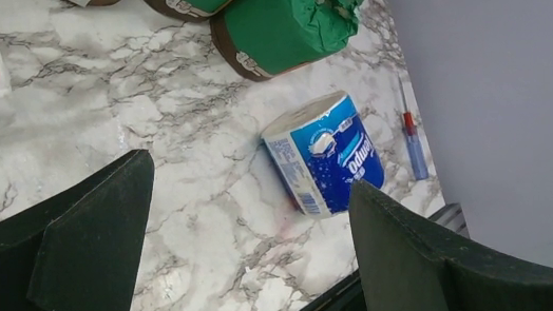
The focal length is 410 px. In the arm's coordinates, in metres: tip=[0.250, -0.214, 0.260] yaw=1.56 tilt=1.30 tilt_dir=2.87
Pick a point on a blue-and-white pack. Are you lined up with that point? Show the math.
Blue-and-white pack: at (320, 146)
Going straight down, the gripper lands at: (48, 235)
Gap right in the picture ~ 0.220 m
Gap up in the picture ~ 0.098 m
Picture right, in the arm's axes = (cos(yaw), sin(yaw)) = (cos(1.56), sin(1.56)) = (0.011, 1.000)
Picture up, in the arm's axes = (-sin(yaw), cos(yaw)) = (-1.000, 0.011)
Move = gap right * picture right + gap up * picture up = 0.220 * (0.011, 1.000) + 0.098 * (-1.000, 0.011) = (-0.096, 0.221) m
Target = tip + move = (0.250, -0.214) + (-0.096, 0.221) = (0.154, 0.007) m
Distance to move = sqrt((-0.096)**2 + 0.221**2) = 0.241 m
Lined up (within 0.02 m)? 0.241 >= 0.02, so no
